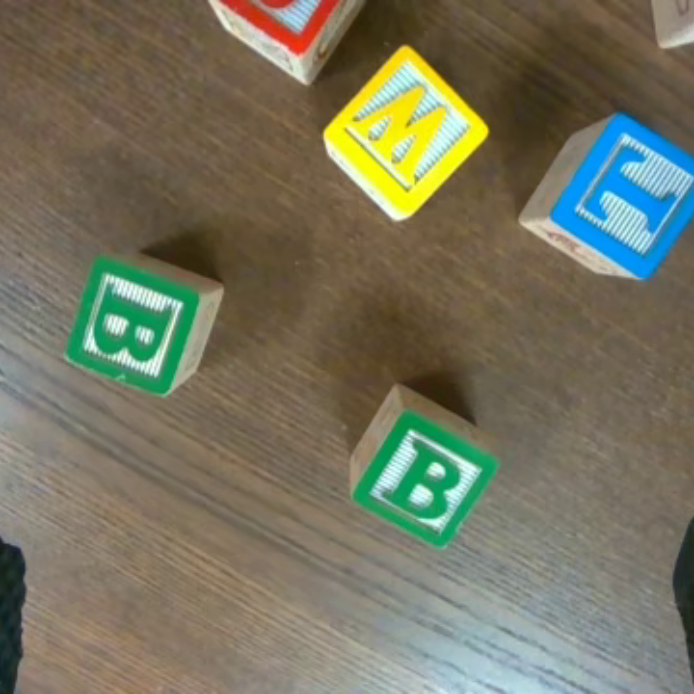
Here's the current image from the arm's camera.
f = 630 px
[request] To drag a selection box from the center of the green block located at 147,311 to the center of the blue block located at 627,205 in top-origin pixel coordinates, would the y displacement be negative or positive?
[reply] negative
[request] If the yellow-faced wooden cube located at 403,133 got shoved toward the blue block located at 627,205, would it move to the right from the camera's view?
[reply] yes
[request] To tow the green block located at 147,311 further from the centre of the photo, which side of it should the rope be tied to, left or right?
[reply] left
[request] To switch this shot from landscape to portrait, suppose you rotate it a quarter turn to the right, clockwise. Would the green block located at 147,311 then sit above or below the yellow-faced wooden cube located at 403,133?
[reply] above
